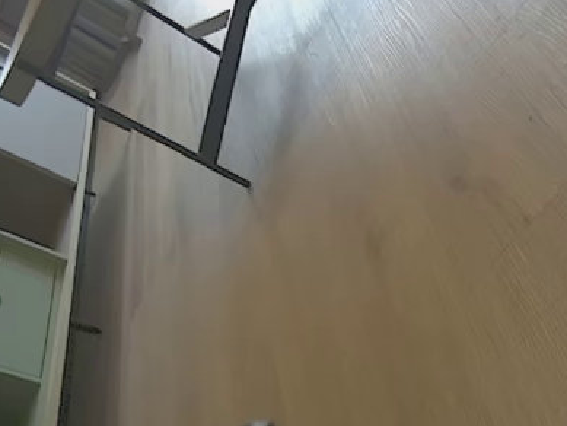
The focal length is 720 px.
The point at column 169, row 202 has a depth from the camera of 2.00 meters.
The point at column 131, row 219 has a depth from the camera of 2.27 meters.
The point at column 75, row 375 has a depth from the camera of 2.17 meters.
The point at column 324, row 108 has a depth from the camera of 1.35 meters.
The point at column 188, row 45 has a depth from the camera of 2.47 meters.
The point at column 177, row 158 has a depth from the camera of 2.08 meters.
